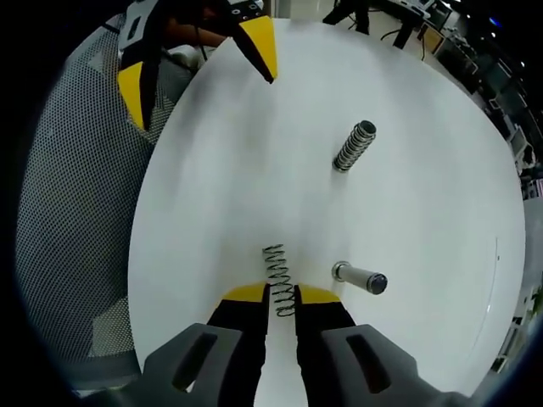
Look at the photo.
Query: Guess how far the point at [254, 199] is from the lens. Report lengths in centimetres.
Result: 14.3 centimetres.
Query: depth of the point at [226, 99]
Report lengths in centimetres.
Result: 16.9 centimetres.
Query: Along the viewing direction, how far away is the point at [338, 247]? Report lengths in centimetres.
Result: 13.6 centimetres.
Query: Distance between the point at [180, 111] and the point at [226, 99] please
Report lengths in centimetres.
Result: 5.8 centimetres.
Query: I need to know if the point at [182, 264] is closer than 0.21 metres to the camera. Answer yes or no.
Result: Yes.
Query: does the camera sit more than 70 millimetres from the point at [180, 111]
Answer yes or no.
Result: Yes.
